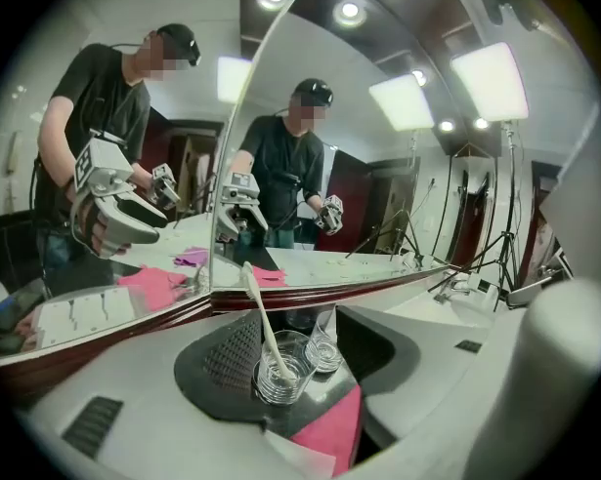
Looking through the camera, the point at (361, 341) is about 6.6 cm away.
Measured from the camera, the point at (346, 173) is 180.3 cm away.
The point at (176, 163) is at a depth of 139.2 cm.
Of the point at (295, 161) and the point at (251, 106), the one farther from the camera is the point at (251, 106).
Relative to the camera, the point at (330, 284) sits at a depth of 28.6 cm.
